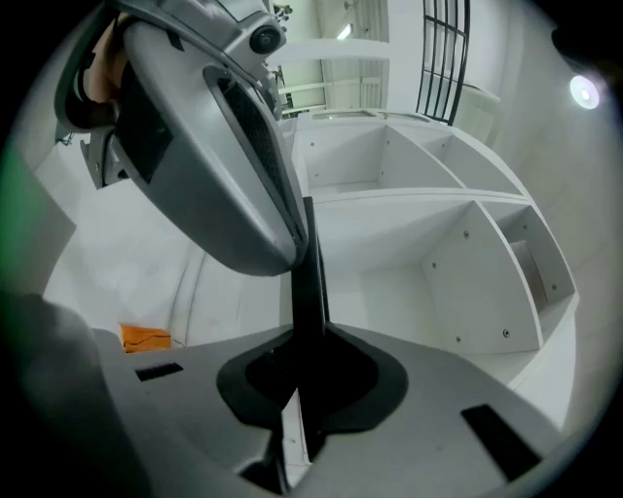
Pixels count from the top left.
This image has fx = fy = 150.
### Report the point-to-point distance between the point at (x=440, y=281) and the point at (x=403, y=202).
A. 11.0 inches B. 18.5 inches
A

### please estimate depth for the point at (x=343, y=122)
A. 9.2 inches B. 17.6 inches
B

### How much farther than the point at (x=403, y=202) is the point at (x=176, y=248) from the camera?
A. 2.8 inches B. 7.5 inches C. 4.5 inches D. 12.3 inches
D

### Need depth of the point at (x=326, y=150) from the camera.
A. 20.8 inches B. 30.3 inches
A

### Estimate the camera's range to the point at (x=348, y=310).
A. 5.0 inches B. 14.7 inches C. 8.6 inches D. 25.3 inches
B

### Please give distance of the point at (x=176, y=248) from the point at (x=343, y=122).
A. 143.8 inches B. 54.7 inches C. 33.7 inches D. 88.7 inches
C

